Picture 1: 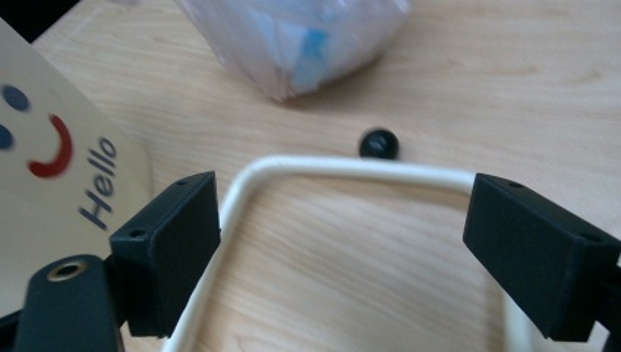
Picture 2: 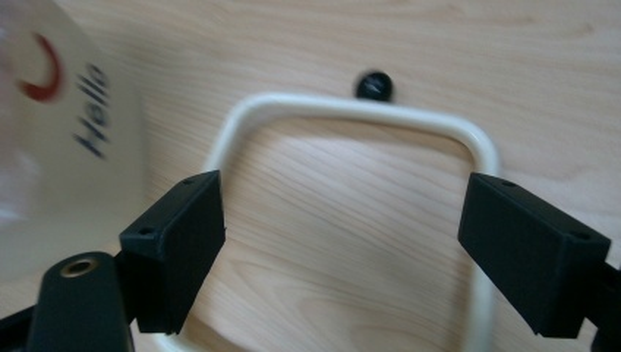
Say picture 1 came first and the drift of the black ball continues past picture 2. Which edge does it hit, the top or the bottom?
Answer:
the top
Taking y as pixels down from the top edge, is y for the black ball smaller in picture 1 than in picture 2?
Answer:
no
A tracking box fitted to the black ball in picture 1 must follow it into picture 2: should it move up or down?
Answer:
up
